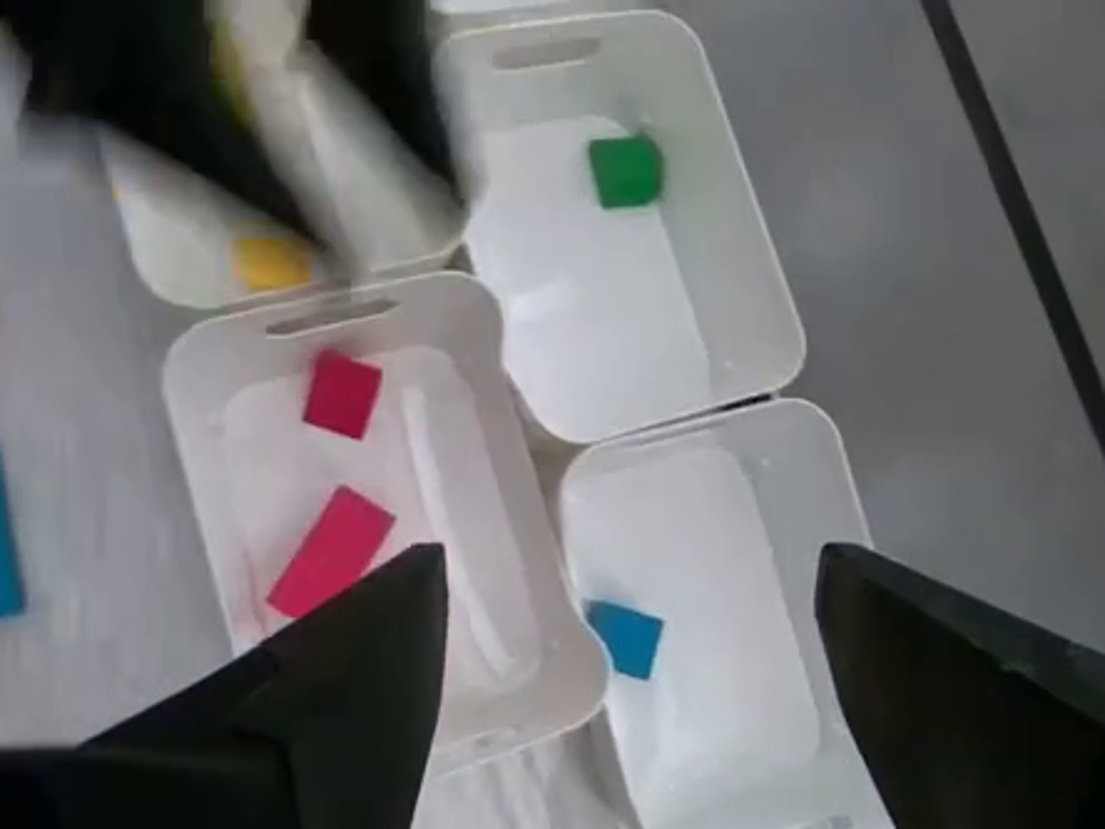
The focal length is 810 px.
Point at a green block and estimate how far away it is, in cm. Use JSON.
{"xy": [623, 170], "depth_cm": 44.4}
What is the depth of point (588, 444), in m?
0.34
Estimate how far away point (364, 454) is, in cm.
39.7
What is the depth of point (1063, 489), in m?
1.59
